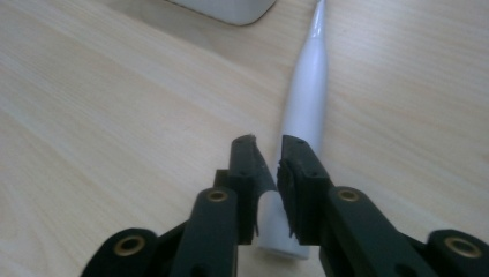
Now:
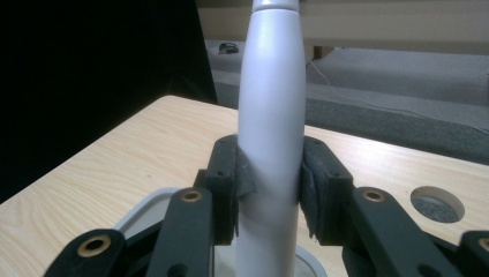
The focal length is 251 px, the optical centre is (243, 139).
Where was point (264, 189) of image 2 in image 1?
moved
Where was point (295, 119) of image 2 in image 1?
moved
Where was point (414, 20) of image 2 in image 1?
out of view
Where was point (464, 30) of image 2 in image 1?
out of view
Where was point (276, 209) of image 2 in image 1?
moved
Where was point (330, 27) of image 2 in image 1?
out of view
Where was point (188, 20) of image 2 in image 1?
out of view
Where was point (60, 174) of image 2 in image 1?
out of view
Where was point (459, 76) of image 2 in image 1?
out of view
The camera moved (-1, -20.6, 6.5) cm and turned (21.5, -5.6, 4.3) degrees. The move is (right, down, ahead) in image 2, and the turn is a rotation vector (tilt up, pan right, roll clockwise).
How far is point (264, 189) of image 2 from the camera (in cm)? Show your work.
Same point in image 1: it moved, so can't triangulate
Depth by eye ≈ 9.0 cm
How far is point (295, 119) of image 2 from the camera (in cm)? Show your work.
Same point in image 1: it moved, so can't triangulate
Depth by eye ≈ 8.8 cm
